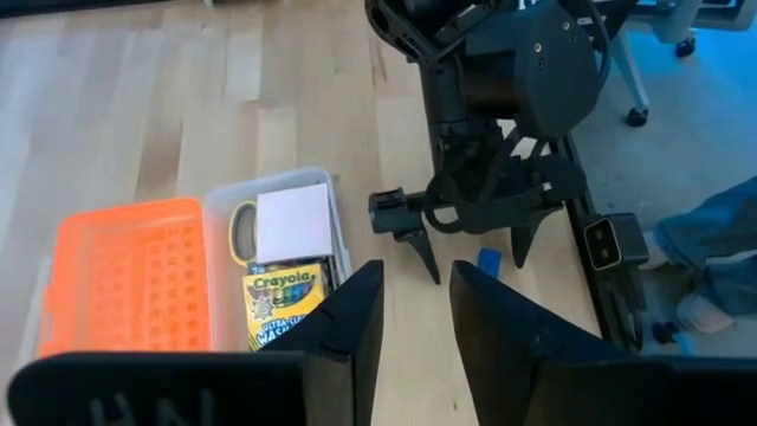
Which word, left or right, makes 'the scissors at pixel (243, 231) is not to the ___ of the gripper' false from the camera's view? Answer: left
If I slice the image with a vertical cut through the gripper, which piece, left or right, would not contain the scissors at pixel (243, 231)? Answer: right
